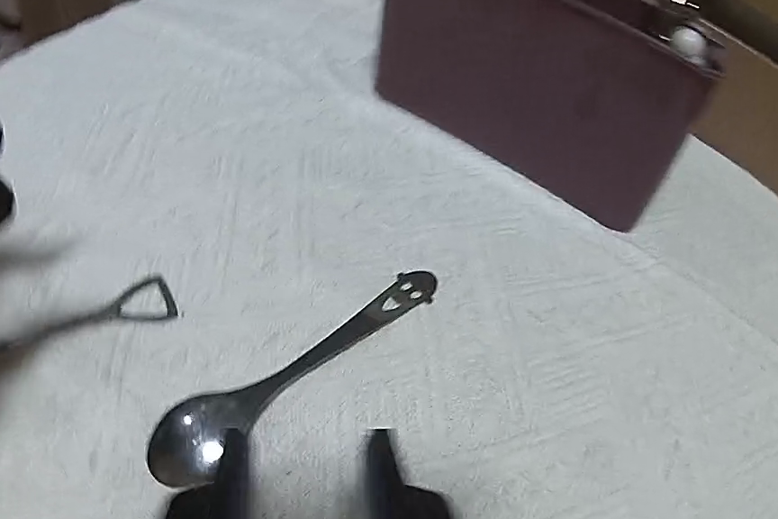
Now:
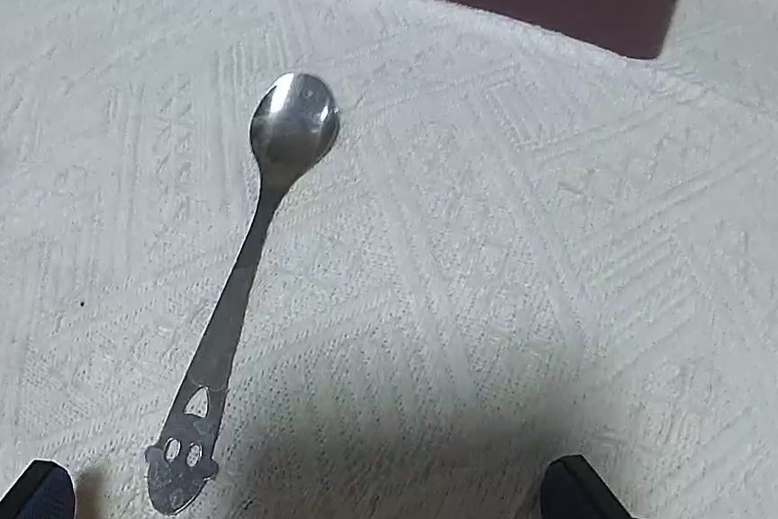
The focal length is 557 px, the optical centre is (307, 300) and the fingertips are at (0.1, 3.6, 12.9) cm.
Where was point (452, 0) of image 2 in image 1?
[488, 154]
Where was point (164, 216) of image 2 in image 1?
[253, 267]
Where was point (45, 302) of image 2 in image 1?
[150, 306]
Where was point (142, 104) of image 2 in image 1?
[242, 174]
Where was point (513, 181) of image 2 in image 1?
[499, 303]
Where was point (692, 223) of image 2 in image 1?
[619, 356]
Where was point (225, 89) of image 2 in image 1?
[308, 182]
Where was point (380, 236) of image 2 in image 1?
[403, 321]
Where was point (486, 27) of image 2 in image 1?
[507, 182]
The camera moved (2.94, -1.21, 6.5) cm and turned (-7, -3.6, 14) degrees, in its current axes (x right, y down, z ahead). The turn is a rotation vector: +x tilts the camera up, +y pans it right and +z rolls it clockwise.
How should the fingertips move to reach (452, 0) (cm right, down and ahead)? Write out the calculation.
Match in image 1: (488, 154)
Lens distortion: too large to triangulate
Depth ≈ 20.6 cm
Right of the camera ≈ 6.2 cm
Down from the camera ≈ -12.7 cm
Offset = (right, down, depth) − fingertips = (6.2, -12.7, 20.6) − (0.1, 3.6, 12.9) = (6.1, -16.3, 7.7) cm
Is that point where the fingertips would close? no
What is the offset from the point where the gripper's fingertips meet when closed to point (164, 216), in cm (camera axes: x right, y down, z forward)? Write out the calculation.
Match in image 1: (253, 267)
Lens distortion: small
With the camera's turn undone = (253, 267) rotated by (7, 3.6, -14) degrees = (273, 209)
Parallax in x = 273 − 164 = 109 px
Pixels from centre = 273 − 307 = -34 px
Depth = (focal length × move right − pixels from centre × move ahead) ÷ parallax = (557 × 2.94 − (-34) × 6.5) ÷ 109 = (1637.58 − (-221)) ÷ 109 = 1858.58 ÷ 109 = 17.1 cm
Right of the camera = (x − centre x) × depth ÷ focal length = (164 − 307) × 17.1 ÷ 557 = -4.4 cm
Down from the camera = (y − centre y) × depth ÷ focal length = (216 − 300) × 17.1 ÷ 557 = -2.6 cm
Offset = (right, down, depth) − fingertips = (-4.4, -2.6, 17.1) − (0.1, 3.6, 12.9) = (-4.5, -6.2, 4.2) cm
Is that point where the fingertips would close? no
